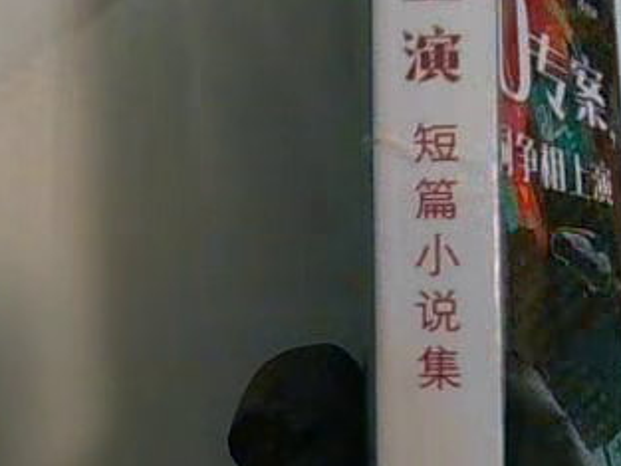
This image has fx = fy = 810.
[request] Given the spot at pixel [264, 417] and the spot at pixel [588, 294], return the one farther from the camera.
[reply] The spot at pixel [588, 294]
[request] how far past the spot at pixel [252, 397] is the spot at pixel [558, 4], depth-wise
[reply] ~61 mm
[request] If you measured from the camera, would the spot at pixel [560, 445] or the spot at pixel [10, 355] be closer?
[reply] The spot at pixel [560, 445]
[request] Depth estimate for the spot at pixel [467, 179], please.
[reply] ~64 mm
